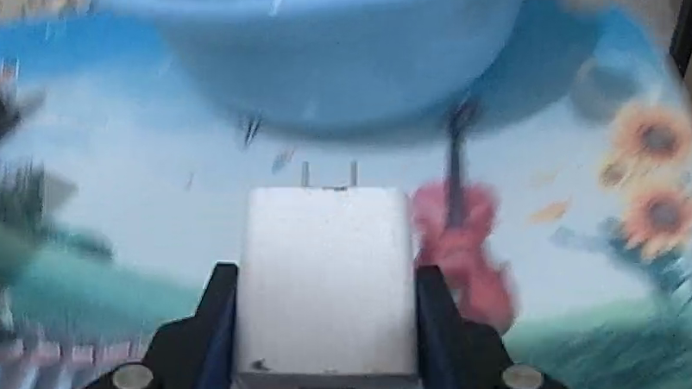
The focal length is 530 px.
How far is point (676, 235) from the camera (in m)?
0.179
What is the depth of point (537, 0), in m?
0.317
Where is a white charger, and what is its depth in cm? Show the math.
Location: (326, 279)
Edges: (237, 292), (414, 292)
Span in pixels = 414 - 237 = 177 px
Real span ~ 3.8 cm
Depth = focal length * real span / span in pixels = 530 * 3.8 / 177 = 11.4 cm
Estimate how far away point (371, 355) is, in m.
0.100
